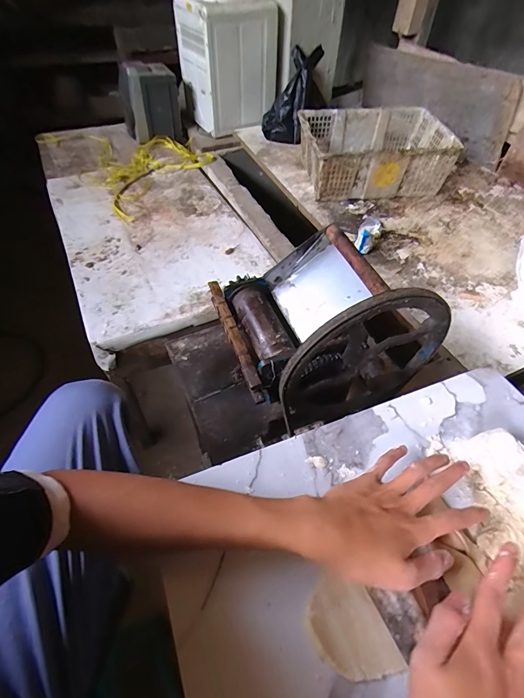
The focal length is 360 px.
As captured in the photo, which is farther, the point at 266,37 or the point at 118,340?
the point at 266,37

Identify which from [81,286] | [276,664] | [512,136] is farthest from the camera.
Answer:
[512,136]

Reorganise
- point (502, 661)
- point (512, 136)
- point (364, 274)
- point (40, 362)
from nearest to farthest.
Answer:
point (502, 661), point (364, 274), point (512, 136), point (40, 362)

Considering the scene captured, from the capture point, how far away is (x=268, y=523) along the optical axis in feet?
0.98

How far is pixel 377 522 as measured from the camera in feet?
1.04

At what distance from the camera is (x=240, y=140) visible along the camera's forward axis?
156.5 centimetres

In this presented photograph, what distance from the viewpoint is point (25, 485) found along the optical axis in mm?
286

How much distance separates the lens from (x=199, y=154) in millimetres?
1498

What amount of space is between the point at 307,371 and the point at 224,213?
88.7 centimetres

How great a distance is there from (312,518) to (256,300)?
35.8 centimetres

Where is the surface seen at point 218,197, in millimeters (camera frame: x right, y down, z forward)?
(-153, -539, 1283)

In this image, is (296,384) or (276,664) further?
(296,384)

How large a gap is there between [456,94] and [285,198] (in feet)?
2.75

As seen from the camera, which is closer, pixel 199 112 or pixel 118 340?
pixel 118 340

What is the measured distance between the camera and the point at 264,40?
1.39 metres

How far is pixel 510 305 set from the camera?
2.950ft

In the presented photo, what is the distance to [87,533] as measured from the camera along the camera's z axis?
301 mm

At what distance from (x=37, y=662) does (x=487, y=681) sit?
0.41 metres

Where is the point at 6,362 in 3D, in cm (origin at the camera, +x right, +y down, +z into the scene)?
(-106.8, 5.5, 150.9)

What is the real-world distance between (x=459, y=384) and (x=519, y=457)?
12.6 centimetres

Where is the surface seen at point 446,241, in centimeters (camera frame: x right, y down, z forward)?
(55.0, -32.2, 107.9)

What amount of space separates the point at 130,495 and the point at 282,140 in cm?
157.9

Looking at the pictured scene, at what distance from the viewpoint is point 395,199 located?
1201 mm
